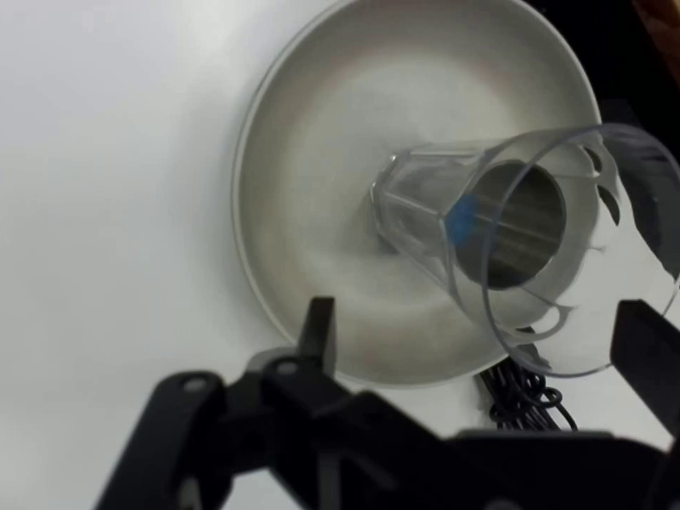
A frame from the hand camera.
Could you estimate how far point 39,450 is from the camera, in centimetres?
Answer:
From where the picture was taken, point 39,450 is about 30.3 cm away.
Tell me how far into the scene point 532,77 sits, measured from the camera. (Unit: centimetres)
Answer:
The estimated depth of point 532,77 from the camera is 30.2 cm.
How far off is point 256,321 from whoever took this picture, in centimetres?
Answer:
In this image, the depth of point 256,321 is roughly 31.6 cm.
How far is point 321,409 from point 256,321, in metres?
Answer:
In the real scene, point 321,409 and point 256,321 are separated by 0.226 m, point to point.
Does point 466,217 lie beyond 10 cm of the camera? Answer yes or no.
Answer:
Yes
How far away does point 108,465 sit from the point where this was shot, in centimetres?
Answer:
The distance between the lens and point 108,465 is 31.6 cm.
